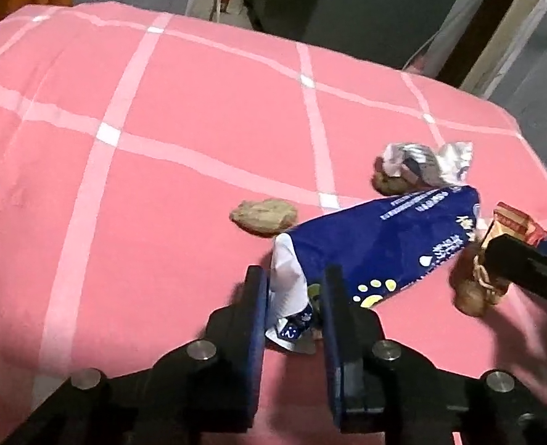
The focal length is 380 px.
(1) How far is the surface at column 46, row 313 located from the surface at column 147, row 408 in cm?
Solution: around 5.5 centimeters
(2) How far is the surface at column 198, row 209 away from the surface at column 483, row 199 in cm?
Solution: around 19.0 centimeters
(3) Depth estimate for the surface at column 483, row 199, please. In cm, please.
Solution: around 22.8 centimeters
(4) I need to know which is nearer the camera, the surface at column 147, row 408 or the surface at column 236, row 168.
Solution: the surface at column 147, row 408
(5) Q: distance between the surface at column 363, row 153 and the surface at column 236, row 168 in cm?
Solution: around 8.6 centimeters
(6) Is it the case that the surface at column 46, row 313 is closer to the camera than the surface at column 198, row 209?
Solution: yep
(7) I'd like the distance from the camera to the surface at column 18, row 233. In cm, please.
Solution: around 10.2 centimeters
